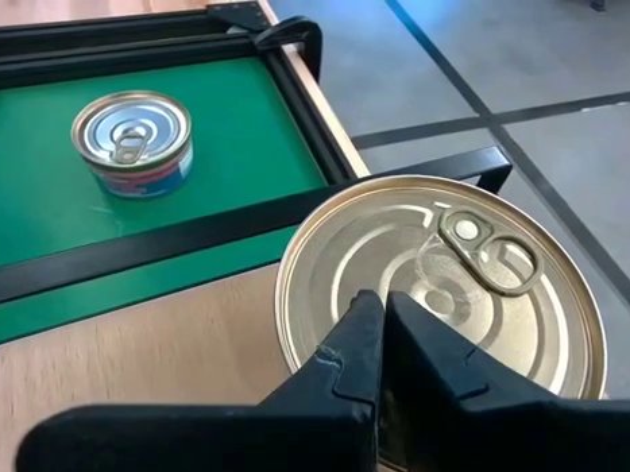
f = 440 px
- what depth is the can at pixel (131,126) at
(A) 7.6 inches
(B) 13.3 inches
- (B)
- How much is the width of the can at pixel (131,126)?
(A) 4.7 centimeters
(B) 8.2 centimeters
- (B)
